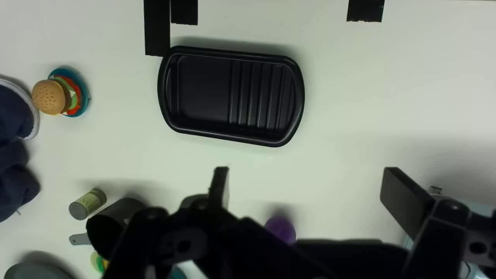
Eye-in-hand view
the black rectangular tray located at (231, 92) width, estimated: 151 mm.
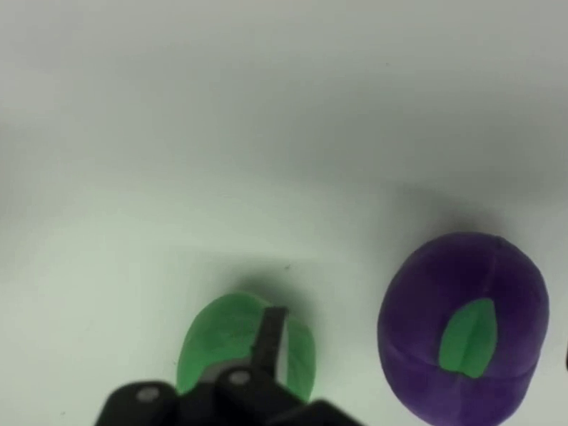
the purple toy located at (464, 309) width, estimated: 58 mm.
